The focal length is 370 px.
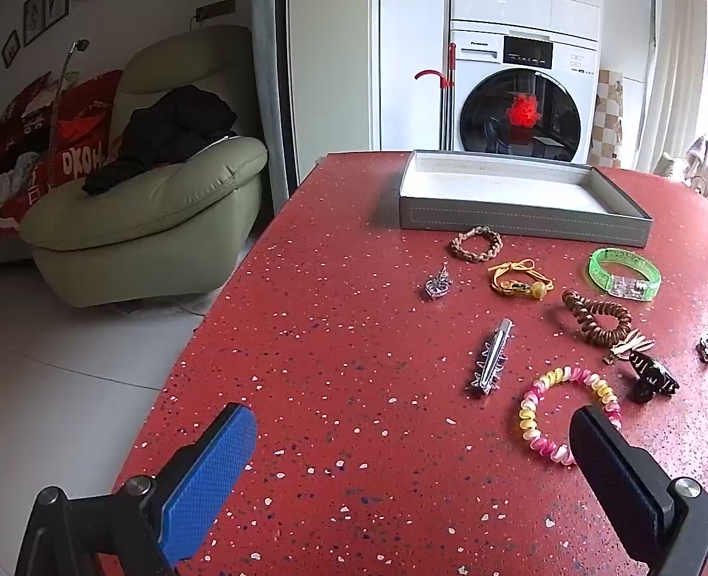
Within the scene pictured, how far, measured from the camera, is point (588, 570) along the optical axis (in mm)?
108

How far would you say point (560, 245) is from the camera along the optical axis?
1.138 ft

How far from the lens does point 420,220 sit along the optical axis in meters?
0.381

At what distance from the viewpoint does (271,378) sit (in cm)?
23.9

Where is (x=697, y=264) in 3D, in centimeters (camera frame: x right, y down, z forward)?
(39.2, -3.1, 29.8)

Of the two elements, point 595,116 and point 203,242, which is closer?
point 203,242

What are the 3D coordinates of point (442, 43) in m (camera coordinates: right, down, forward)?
(0.297, -0.923, 1.163)

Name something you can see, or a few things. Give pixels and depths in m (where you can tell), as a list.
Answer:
- pink-and-yellow bead bracelet (564,415)
- yellow cord bracelet (520,278)
- silver spiked clip (492,357): 0.220 m
- red speckled table (345,344): 0.259 m
- shallow grey tray (521,222): 0.355 m
- brown coil tie (595,318)

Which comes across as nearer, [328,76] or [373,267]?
[373,267]

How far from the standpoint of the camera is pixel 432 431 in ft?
0.627

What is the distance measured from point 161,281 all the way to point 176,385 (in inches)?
39.31

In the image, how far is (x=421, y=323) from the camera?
0.267m

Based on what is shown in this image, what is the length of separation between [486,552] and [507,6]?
151.7cm

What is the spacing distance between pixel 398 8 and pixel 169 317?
1395 millimetres

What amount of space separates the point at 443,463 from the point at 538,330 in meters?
0.130

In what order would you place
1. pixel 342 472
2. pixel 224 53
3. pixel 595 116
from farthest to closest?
pixel 224 53, pixel 595 116, pixel 342 472

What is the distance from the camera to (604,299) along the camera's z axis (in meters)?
0.267

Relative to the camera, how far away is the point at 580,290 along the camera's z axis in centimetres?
28.1
